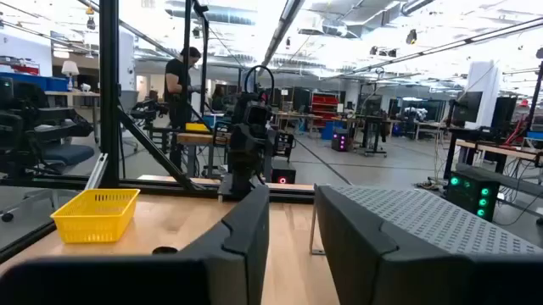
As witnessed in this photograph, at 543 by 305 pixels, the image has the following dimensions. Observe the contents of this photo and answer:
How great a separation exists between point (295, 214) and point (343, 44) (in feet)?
16.941

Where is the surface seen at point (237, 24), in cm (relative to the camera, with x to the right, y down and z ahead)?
(-56.7, -223.1, 483.7)

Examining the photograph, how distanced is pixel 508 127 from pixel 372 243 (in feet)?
13.312

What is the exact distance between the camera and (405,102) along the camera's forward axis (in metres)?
5.523

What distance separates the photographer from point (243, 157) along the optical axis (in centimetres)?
70.8

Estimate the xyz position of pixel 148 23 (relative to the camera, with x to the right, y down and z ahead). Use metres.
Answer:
(-2.047, -2.137, 4.587)

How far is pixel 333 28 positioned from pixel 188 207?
16.621 ft

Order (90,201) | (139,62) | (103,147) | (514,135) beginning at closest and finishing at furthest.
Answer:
1. (90,201)
2. (103,147)
3. (514,135)
4. (139,62)

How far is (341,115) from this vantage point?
5677mm

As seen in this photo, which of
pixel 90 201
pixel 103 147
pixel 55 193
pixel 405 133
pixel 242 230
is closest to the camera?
pixel 242 230

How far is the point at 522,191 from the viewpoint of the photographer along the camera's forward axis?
275.8 centimetres

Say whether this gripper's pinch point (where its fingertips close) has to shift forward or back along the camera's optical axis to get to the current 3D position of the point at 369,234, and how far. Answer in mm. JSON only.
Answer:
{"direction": "back", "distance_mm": 43}

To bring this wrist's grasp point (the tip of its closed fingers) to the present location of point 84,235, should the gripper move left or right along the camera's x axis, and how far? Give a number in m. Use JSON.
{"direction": "left", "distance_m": 0.344}

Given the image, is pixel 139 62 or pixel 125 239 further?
pixel 139 62

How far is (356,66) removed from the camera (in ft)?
17.549

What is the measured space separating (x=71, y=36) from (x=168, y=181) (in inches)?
196.77

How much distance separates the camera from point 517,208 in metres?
3.178

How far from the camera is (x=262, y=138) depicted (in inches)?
25.22

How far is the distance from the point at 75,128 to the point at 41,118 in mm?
131

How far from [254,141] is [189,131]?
1.573 m

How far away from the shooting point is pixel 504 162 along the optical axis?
122.06 inches

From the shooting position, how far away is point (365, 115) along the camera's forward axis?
5.597m

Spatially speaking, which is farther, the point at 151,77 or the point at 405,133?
the point at 405,133

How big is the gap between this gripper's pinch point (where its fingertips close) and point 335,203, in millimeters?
25

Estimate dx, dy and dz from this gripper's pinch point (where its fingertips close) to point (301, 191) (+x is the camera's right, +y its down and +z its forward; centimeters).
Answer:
(8.5, 10.7, 72.7)

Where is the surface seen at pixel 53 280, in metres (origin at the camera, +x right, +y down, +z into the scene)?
(-0.027, 0.016, 0.034)

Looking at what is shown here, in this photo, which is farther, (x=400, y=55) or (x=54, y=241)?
(x=400, y=55)
